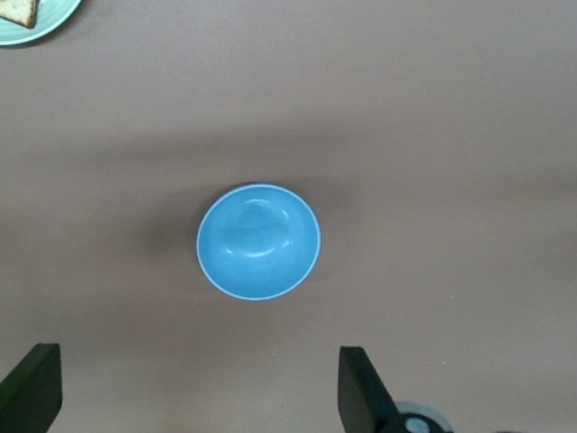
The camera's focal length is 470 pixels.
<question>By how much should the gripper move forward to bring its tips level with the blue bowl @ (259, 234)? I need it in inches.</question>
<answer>The remaining forward travel before the fingers are even with the blue bowl @ (259, 234) is 15.3in.</answer>
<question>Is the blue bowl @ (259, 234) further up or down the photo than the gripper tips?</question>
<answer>In the photo, the blue bowl @ (259, 234) appears further up.</answer>
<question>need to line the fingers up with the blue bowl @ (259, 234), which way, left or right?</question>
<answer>For alignment with the blue bowl @ (259, 234), the direction of travel is right.</answer>
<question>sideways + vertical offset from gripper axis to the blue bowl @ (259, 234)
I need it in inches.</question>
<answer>In the gripper's frame, pointing the fingers straight at the blue bowl @ (259, 234) calls for a shift of 1.6in right and 1.5in down.</answer>
